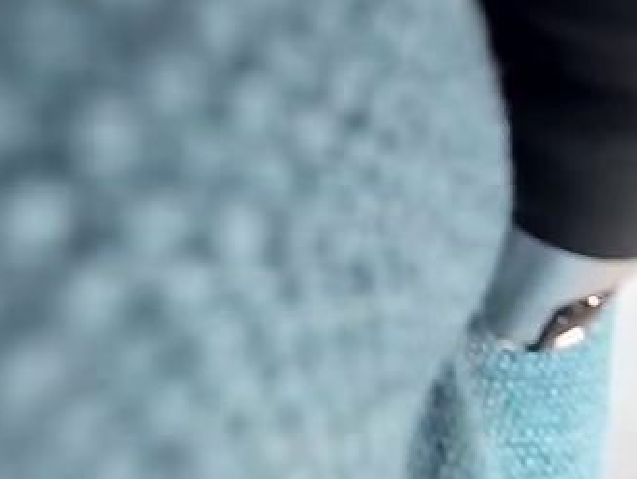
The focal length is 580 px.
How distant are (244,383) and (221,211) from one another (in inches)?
1.23

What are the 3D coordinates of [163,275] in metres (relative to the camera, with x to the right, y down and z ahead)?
(-0.012, 0.003, 0.047)

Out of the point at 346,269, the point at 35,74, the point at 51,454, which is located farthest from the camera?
the point at 346,269

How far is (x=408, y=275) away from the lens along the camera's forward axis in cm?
8.7

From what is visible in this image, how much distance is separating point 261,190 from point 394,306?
0.043 metres

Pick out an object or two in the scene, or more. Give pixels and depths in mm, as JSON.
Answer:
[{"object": "blue knit", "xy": [18, 176], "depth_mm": 41}]

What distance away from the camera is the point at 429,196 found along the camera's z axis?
89 millimetres

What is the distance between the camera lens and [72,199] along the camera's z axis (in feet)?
0.141

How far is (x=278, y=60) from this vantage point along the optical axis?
0.049m

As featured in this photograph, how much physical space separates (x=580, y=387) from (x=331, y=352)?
0.040 m

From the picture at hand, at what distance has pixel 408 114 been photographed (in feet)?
0.208

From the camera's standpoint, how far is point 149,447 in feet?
0.219

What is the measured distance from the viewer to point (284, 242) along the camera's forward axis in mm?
54

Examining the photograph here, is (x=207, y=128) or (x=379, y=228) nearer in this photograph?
(x=207, y=128)

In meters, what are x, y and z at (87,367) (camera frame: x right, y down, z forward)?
(-0.017, 0.009, 0.045)

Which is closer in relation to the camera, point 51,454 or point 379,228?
point 51,454

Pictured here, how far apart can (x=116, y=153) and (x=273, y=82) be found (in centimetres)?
1.4

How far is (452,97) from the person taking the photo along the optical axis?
0.091 metres
